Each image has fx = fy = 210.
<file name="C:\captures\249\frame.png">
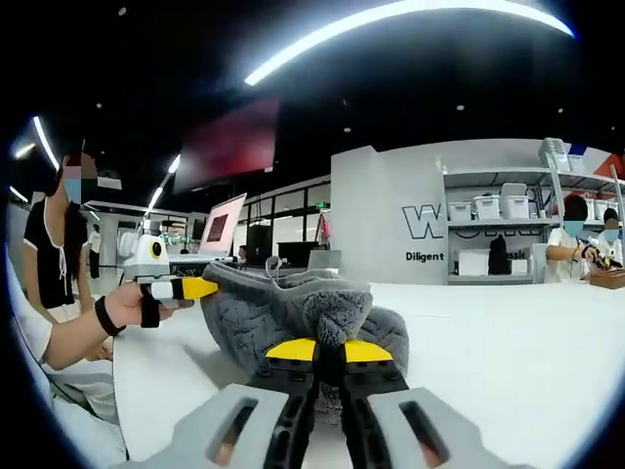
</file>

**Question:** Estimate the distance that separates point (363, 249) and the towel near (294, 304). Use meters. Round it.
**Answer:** around 2.8 m

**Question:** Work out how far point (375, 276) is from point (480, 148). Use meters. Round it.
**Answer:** around 2.4 m

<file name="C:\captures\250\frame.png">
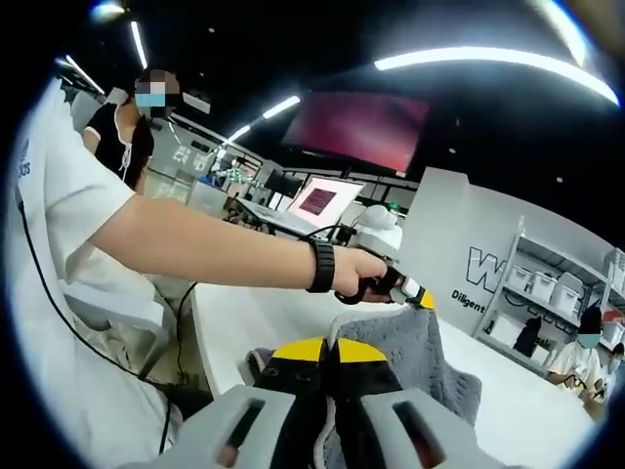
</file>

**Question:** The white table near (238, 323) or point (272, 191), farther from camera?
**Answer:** point (272, 191)

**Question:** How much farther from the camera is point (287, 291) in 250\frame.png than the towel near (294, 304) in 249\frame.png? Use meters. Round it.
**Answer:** 0.3 m

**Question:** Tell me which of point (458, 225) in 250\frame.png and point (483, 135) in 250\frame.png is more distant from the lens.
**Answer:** point (458, 225) in 250\frame.png

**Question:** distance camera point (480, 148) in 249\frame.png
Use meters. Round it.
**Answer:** around 2.0 m

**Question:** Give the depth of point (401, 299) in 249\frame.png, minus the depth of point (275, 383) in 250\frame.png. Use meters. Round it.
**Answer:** 0.6 m

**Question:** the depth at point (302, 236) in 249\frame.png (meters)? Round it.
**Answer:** around 4.2 m

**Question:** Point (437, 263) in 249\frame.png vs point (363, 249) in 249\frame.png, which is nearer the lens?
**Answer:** point (437, 263) in 249\frame.png

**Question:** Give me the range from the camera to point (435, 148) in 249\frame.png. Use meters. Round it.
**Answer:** around 2.4 m

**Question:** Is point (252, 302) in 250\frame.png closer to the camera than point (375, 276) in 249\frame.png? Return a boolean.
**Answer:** true

